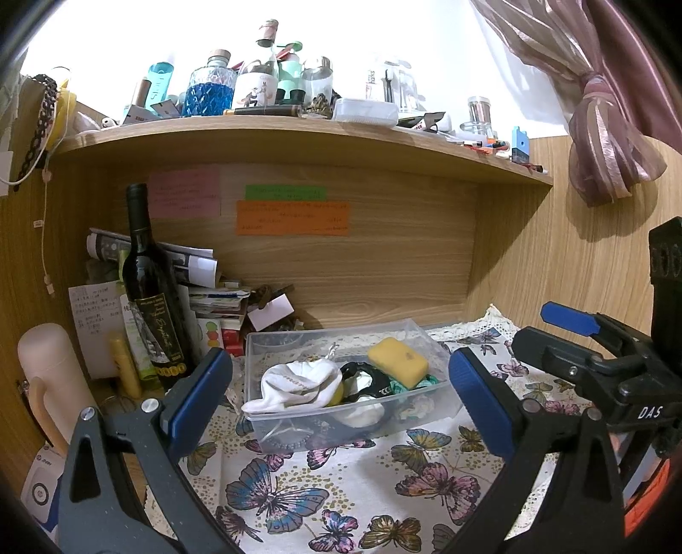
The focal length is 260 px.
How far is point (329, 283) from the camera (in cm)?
50.8
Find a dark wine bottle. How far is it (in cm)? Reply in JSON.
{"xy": [151, 290], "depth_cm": 24.6}
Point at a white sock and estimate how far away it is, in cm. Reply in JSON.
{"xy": [294, 383], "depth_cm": 23.7}
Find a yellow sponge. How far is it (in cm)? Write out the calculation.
Location: (398, 362)
Edges: (388, 375), (409, 346)
Size in the image = sqrt((409 - 388)^2 + (375 - 346)^2) = 36 px
Actual size ≈ 4.0 cm
Depth = focal length * actual size / size in the image = 260 * 4.0 / 36 = 28.9 cm
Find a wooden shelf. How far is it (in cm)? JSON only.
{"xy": [298, 141], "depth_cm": 26.9}
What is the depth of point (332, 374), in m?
0.271
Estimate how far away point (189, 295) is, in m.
0.336
